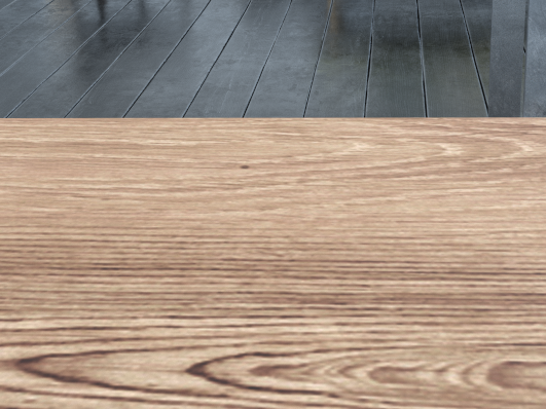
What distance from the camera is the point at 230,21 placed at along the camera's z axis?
3465 mm

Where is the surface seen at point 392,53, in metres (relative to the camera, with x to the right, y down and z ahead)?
(0.40, -0.51, 3.01)

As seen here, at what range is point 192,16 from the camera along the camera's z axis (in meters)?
3.54

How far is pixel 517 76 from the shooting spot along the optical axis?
2221 mm

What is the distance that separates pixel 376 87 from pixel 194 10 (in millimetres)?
1182

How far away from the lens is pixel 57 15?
3656mm

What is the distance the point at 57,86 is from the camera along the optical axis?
2.88 meters

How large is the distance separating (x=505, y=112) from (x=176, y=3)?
1.88 metres

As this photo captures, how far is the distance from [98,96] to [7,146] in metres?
2.65

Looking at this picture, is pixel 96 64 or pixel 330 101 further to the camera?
pixel 96 64

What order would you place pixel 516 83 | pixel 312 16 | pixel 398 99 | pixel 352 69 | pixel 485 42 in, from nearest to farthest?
pixel 516 83 → pixel 398 99 → pixel 352 69 → pixel 485 42 → pixel 312 16

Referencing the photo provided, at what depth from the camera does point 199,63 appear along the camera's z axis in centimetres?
302

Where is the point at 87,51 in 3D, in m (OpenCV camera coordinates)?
(-0.65, -0.54, 3.19)

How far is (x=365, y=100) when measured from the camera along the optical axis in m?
2.66

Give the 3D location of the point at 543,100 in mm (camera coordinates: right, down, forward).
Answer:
(495, -189, 1626)

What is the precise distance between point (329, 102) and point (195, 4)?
1294 mm

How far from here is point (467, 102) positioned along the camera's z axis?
2.58 meters

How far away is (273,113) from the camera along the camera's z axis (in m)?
2.58

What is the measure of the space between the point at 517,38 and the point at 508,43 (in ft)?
0.08

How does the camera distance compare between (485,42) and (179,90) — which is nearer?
(179,90)

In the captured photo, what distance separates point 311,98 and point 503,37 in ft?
2.23

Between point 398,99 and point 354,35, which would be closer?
point 398,99

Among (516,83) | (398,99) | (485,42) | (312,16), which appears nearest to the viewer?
(516,83)
